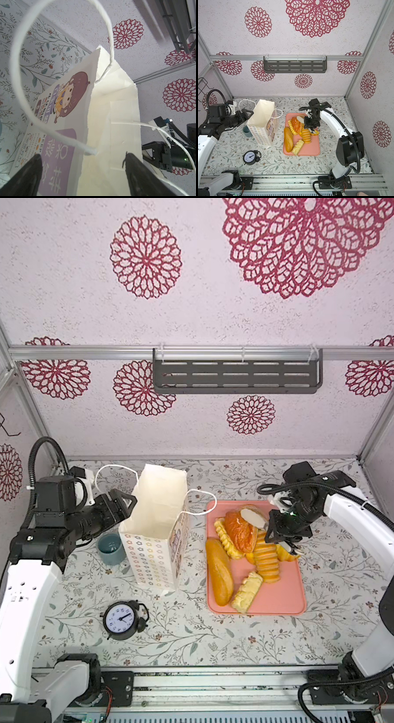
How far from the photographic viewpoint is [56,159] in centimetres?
13.1

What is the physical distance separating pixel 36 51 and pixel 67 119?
331 millimetres

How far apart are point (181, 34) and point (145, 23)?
0.572ft

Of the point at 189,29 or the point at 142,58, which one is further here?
the point at 142,58

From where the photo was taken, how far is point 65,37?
48.3cm

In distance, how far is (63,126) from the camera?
0.489 ft

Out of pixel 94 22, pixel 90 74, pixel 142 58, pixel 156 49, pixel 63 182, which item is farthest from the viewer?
pixel 142 58

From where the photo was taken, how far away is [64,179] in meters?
0.11

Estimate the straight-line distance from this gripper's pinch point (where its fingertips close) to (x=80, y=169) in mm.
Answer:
11

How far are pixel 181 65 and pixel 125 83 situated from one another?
2.557 ft

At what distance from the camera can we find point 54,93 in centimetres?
23.4

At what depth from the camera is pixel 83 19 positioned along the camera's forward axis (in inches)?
18.58

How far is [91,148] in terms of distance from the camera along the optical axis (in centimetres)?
9.2

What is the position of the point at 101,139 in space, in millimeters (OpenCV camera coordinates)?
(5, 78, 224)

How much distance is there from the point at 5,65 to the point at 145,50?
693mm

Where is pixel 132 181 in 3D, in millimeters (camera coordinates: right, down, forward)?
(23, 54, 80)

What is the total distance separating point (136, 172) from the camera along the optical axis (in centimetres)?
7.3

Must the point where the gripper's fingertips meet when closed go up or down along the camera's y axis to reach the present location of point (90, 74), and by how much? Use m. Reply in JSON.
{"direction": "up", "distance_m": 0.081}

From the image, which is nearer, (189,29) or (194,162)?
(194,162)

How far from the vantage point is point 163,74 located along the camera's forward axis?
858mm

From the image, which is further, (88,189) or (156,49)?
(156,49)

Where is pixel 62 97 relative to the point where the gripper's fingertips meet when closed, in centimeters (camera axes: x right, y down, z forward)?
(-5.1, -5.2, 9.3)

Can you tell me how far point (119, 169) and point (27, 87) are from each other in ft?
1.04

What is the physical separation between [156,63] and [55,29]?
0.68 metres

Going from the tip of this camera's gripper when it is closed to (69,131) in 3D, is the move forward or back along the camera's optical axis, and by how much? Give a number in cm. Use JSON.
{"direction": "forward", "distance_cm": 3.9}

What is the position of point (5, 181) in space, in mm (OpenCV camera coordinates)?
(-221, 187, 236)

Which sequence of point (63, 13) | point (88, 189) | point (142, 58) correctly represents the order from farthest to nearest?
point (142, 58)
point (63, 13)
point (88, 189)
